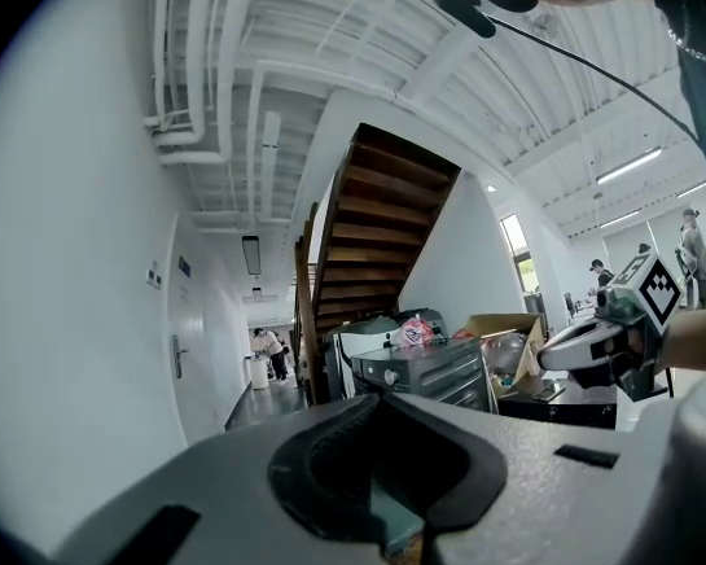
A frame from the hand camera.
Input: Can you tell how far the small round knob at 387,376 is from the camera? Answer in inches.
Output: Close to 29.9 in.
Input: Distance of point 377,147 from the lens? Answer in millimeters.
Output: I'd say 1495 mm.
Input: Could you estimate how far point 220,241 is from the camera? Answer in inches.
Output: Estimated at 106.2 in.
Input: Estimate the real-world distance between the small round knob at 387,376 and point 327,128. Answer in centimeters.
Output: Straight line: 160.7 cm.
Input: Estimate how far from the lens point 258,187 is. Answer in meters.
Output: It's about 1.734 m away.
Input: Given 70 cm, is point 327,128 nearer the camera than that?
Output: Nope
